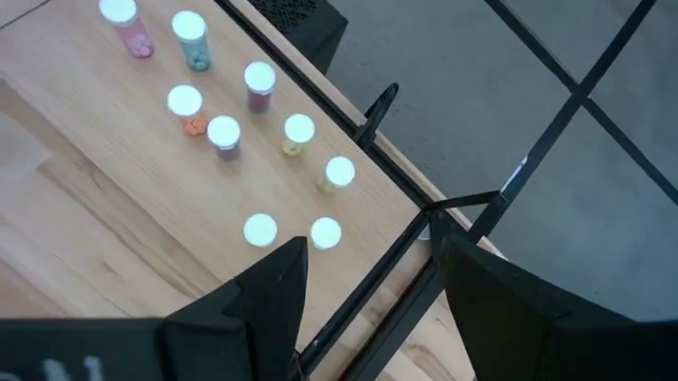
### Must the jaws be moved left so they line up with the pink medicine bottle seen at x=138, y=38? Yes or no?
yes

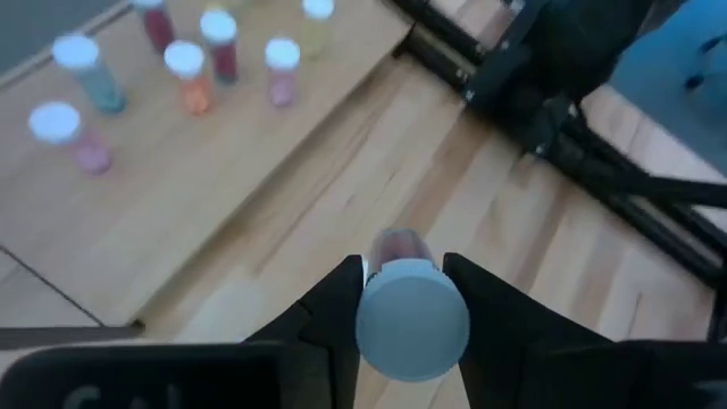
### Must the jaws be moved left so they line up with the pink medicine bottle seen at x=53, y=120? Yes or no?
yes

